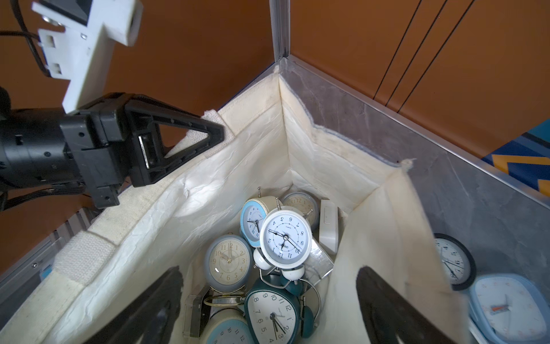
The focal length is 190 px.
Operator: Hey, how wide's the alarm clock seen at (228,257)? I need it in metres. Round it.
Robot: 0.08 m
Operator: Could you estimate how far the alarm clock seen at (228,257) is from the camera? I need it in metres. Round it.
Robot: 0.34 m
